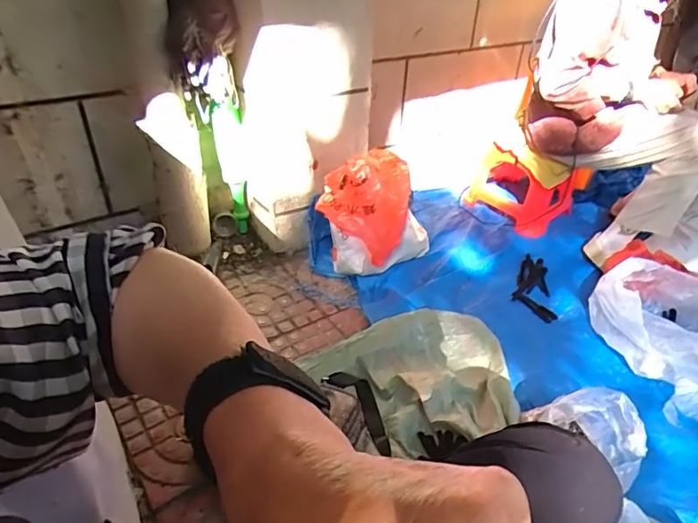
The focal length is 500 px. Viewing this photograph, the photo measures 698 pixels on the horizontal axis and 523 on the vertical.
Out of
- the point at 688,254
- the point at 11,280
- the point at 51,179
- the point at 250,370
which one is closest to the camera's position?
the point at 250,370

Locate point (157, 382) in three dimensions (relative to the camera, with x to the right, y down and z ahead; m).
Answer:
(-0.104, 0.067, 0.286)

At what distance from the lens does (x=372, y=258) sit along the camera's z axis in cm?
123.4

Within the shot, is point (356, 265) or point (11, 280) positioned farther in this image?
point (356, 265)

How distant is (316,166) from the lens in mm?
1313

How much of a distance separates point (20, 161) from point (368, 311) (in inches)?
31.71

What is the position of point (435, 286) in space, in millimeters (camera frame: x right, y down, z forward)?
(227, 66, 1299)

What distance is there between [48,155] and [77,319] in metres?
1.07

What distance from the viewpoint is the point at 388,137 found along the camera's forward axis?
1683mm

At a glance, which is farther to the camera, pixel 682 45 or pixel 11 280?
pixel 682 45

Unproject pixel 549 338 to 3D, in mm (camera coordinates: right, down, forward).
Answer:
(504, 193, 1223)

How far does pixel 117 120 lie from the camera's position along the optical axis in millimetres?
1133

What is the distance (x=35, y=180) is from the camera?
3.866 feet

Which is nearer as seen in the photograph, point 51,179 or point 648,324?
point 648,324

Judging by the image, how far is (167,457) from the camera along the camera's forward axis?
921mm

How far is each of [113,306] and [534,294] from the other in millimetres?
1200

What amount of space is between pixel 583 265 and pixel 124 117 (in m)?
1.24

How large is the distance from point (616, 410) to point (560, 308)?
0.50 metres

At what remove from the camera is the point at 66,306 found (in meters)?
0.26

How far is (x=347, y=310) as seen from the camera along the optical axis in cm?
122.3

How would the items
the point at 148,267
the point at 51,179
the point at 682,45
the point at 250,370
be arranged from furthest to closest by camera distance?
the point at 682,45
the point at 51,179
the point at 148,267
the point at 250,370

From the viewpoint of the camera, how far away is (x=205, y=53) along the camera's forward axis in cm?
105.2

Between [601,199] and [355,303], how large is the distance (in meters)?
1.01
